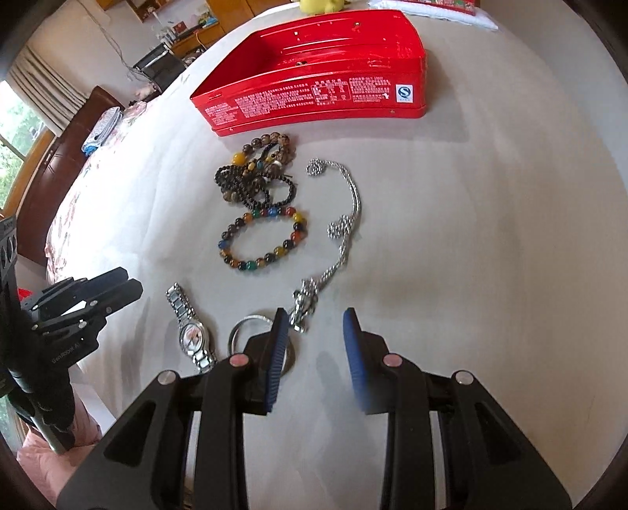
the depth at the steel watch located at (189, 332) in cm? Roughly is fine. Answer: 17cm
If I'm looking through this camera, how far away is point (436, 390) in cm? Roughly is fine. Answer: 7cm
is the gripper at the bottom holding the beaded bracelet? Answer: no, the bracelet is lying on the table.
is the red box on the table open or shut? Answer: open, no lid on
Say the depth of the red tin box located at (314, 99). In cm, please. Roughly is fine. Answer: 19cm
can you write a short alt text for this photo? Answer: a robot gripper reaches over a pale table with bracelets, a silver chain and a watch laid out near a red box.
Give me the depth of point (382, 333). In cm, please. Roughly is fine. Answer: 14cm
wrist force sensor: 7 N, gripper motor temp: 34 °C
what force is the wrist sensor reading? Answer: 7 N
